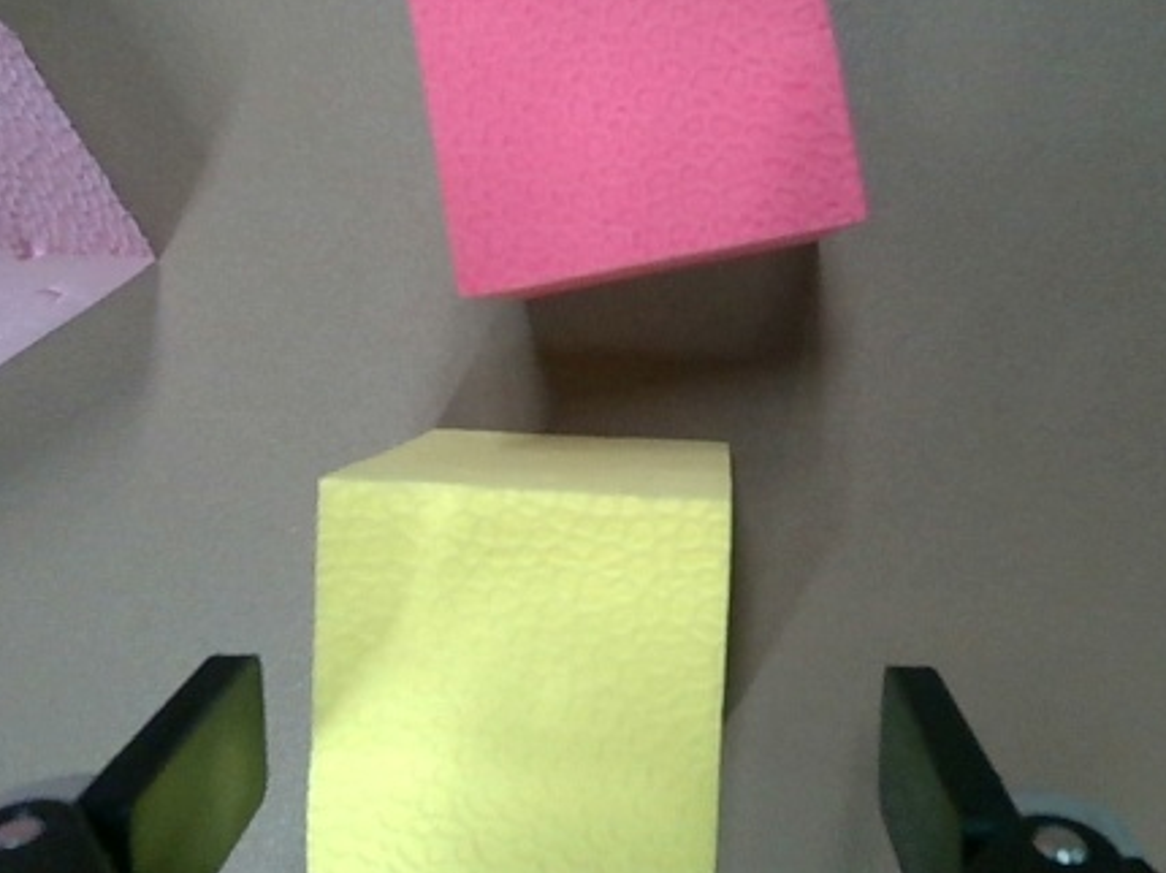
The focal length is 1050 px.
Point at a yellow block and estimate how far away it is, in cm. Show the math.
Position in the image: (524, 665)
Endpoints: (312, 658), (724, 679)
Apparent span = √((724 - 312)² + (679 - 658)²) = 413 px
Real span ≈ 5.9 cm
Depth = focal length × real span / apparent span = 1050 × 5.9 / 413 = 15.0 cm
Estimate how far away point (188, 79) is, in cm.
21.7
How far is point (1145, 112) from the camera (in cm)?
20.3
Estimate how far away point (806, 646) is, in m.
0.209
